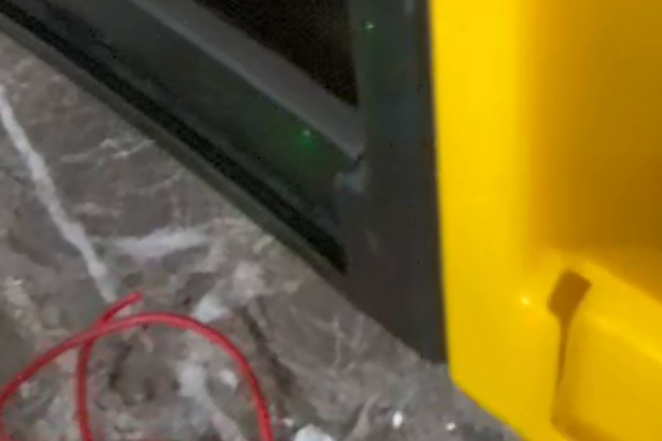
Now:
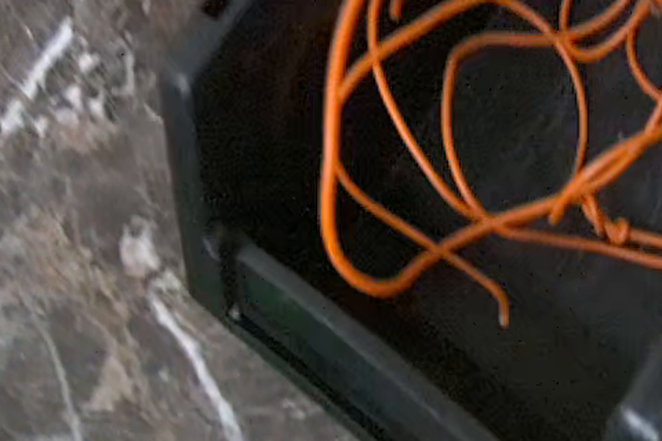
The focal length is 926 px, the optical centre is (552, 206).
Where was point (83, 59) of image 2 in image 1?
out of view
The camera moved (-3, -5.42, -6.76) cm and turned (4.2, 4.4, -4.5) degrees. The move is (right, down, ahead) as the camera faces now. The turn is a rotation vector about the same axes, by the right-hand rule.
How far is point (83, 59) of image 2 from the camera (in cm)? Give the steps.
Match in image 1: out of view, so can't triangulate
Estimated depth ≈ 28.9 cm
